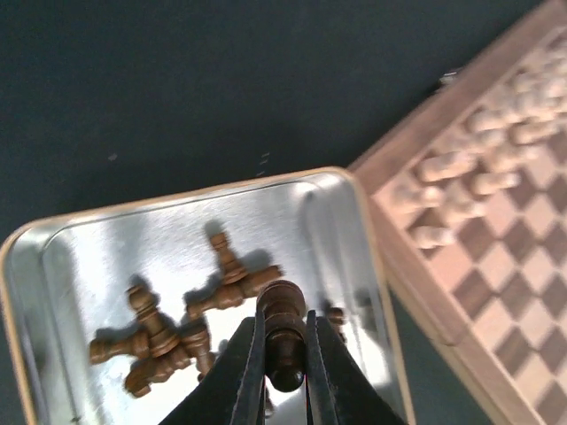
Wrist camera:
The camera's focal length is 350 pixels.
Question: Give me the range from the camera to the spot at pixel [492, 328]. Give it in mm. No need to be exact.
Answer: approximately 259 mm

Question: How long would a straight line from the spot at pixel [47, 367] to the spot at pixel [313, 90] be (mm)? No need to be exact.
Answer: approximately 244 mm

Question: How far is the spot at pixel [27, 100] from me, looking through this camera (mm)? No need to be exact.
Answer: approximately 207 mm

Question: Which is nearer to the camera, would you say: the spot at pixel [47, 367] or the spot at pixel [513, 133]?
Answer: the spot at pixel [47, 367]

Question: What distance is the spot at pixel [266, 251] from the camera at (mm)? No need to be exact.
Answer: approximately 237 mm

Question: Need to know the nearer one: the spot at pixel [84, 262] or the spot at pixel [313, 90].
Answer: the spot at pixel [84, 262]

